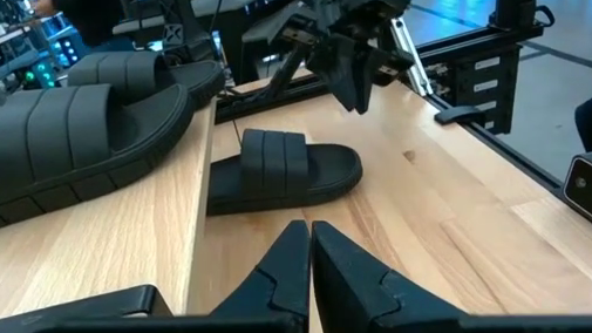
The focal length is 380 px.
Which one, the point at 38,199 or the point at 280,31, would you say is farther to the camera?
the point at 280,31

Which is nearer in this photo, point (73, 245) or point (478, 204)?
point (73, 245)

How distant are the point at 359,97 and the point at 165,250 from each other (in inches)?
12.08

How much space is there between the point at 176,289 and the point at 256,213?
0.281 metres

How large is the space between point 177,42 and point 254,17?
1.480 ft

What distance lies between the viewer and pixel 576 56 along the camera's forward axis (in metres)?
2.717

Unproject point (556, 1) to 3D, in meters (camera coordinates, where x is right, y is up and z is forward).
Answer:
(2.519, 1.600, 3.814)

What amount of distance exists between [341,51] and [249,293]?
395 mm

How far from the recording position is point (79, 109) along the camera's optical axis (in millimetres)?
240

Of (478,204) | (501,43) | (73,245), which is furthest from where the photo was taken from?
(501,43)

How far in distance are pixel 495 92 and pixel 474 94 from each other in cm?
4.2

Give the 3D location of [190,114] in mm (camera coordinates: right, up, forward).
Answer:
(-77, 38, 273)

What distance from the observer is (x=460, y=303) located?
0.292m

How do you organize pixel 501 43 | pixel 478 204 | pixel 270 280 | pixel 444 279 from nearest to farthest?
pixel 270 280, pixel 444 279, pixel 478 204, pixel 501 43

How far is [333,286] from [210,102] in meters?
0.289

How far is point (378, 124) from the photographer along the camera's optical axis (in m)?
0.558

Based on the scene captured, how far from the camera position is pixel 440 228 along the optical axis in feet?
1.188

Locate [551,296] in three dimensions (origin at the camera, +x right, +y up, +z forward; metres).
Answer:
(0.184, -0.094, 0.283)

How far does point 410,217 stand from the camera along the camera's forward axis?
382mm

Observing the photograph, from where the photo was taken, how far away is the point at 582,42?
289.9 cm

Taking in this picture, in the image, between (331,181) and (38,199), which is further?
(331,181)

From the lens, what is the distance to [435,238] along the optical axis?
0.352m

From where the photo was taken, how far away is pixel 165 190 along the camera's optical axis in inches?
8.99
